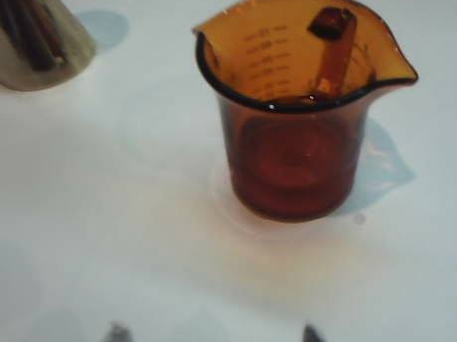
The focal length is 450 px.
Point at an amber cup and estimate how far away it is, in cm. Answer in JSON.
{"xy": [292, 135], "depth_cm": 13.3}
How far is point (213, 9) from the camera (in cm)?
26.0
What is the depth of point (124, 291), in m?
0.15
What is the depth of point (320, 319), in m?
0.14
